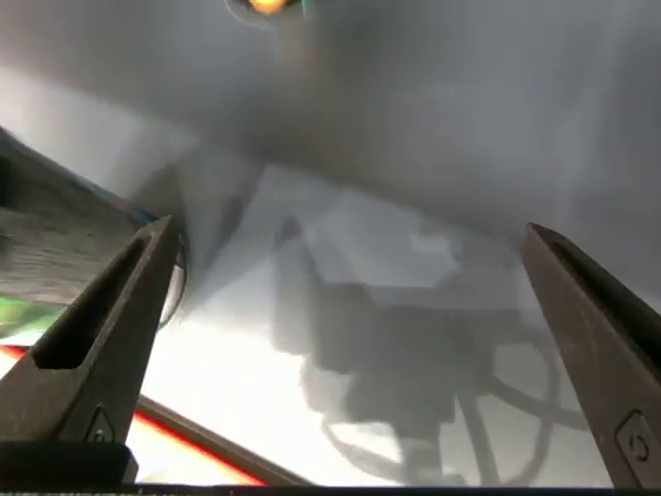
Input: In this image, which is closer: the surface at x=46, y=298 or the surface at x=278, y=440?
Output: Between the surface at x=46, y=298 and the surface at x=278, y=440, the one that comes first in depth is the surface at x=46, y=298.
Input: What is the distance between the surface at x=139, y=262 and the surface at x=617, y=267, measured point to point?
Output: The distance of the surface at x=139, y=262 from the surface at x=617, y=267 is about 185 mm.
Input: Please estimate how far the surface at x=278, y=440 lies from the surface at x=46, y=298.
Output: The segment joining the surface at x=278, y=440 and the surface at x=46, y=298 has a length of 107 mm.
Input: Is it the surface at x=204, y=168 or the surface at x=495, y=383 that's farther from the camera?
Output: For the surface at x=204, y=168 versus the surface at x=495, y=383, the deeper object is the surface at x=204, y=168.
